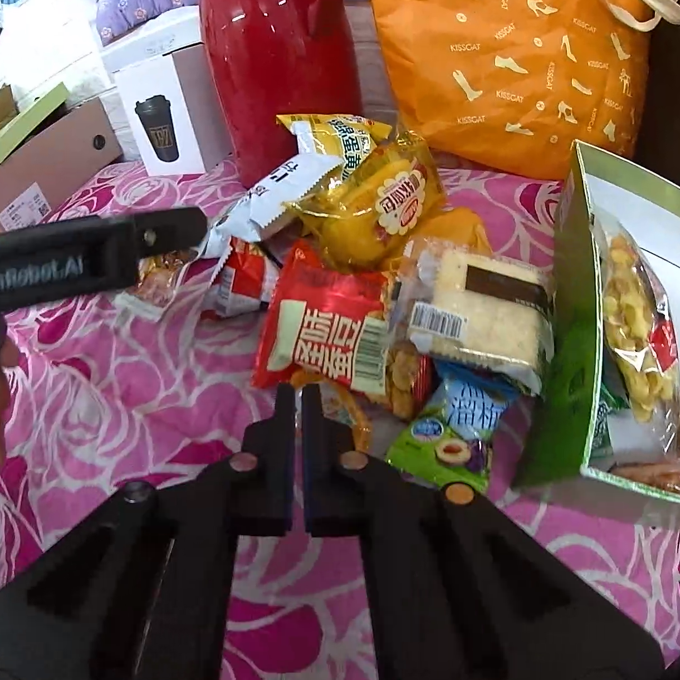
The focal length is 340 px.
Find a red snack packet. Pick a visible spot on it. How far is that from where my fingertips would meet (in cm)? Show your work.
Where the fingertips would meet: at (299, 401), depth ~ 12.9 cm
Red snack packet: at (326, 319), depth ~ 15.2 cm
Forward = object depth - fingertip depth = 15.2 - 12.9 = 2.3 cm
Right of the fingertips ~ 1.2 cm
Down from the fingertips ~ -3.1 cm
Total distance = sqrt(forward**2 + right**2 + down**2) = sqrt(2.3**2 + 1.2**2 + (-3.1)**2) = 4.0 cm
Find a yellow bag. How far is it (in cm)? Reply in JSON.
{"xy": [508, 57], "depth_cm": 16.3}
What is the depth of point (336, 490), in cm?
7.3
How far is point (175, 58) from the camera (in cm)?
25.6
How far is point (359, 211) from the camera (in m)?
0.174
